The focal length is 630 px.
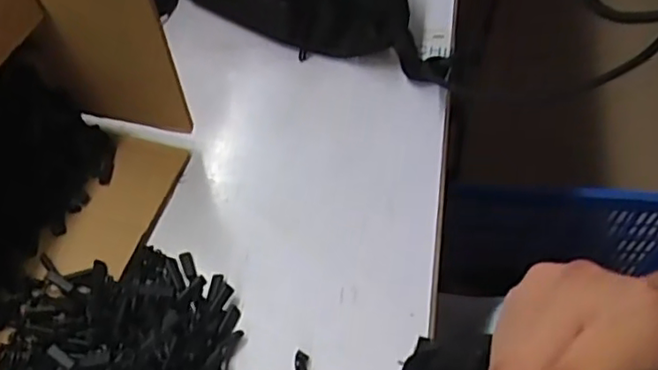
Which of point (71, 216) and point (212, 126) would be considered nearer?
point (71, 216)

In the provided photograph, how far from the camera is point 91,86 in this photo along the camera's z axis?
1.657ft

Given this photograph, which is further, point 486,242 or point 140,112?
point 486,242

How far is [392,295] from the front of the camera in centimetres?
45.6

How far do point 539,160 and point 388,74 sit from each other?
4.577 feet

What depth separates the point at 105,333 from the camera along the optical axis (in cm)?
42.4

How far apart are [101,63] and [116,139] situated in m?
0.09

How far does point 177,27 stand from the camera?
629 mm

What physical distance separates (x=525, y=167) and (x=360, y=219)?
1482 millimetres

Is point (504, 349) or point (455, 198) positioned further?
point (455, 198)

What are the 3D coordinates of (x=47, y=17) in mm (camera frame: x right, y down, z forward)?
(-208, -123, 450)

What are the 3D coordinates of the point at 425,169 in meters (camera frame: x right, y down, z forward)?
(0.077, -0.012, 0.524)

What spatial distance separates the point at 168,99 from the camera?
496 mm

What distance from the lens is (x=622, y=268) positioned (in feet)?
4.02

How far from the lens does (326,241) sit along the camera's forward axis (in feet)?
1.60

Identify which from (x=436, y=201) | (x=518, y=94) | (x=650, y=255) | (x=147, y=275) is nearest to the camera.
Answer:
(x=147, y=275)

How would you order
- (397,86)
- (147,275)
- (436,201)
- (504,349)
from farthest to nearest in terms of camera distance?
(397,86) > (436,201) > (147,275) > (504,349)

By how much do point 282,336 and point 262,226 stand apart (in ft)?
0.31

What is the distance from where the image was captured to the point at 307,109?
22.39 inches

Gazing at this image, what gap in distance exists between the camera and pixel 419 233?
48.6cm

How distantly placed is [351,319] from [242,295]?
81mm

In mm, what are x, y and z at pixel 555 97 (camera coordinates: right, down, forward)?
(605, -236, 1759)

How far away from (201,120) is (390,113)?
168mm
